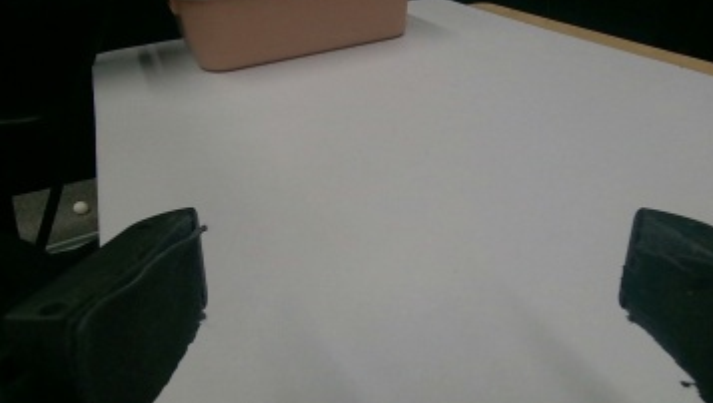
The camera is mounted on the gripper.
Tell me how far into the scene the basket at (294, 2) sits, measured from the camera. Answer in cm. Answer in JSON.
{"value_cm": 43.1}
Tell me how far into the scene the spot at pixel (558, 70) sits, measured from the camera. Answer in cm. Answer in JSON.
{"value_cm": 41.4}
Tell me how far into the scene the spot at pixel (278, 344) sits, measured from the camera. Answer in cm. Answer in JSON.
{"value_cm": 18.5}
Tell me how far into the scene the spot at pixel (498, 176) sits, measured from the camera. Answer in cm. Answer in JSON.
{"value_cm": 27.6}
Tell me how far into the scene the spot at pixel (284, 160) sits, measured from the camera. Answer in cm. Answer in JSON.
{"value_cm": 30.4}
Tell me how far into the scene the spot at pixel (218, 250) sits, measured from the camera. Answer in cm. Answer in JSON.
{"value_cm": 23.4}
